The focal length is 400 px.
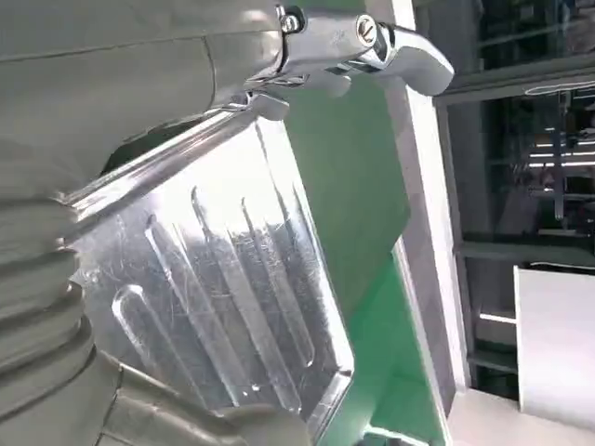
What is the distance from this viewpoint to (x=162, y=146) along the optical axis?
0.807 ft

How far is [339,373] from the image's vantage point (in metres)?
0.43

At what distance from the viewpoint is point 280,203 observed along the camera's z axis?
345mm

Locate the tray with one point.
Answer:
[233,297]

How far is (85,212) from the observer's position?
8.21 inches

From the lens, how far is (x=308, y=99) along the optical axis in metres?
0.49

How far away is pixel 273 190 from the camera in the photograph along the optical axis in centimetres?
33.8

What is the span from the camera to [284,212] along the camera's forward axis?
349mm
